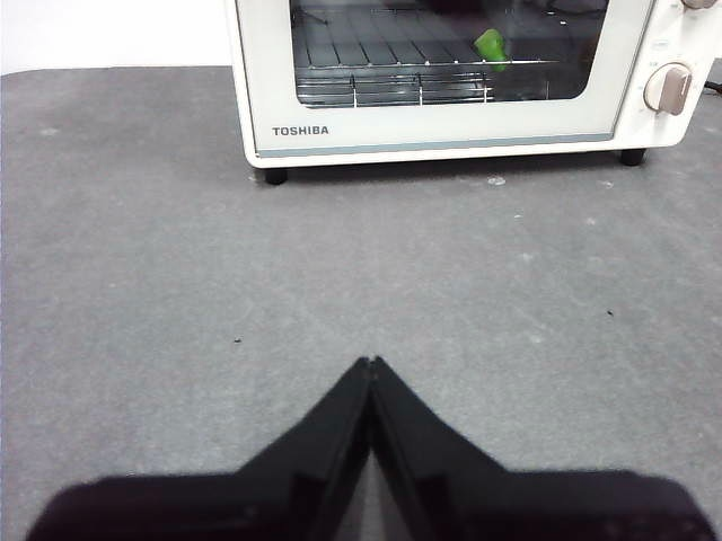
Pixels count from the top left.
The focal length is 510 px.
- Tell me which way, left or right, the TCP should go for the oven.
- Left
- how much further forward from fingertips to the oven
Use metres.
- 0.287 m
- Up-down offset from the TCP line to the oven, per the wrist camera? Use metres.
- 0.070 m up
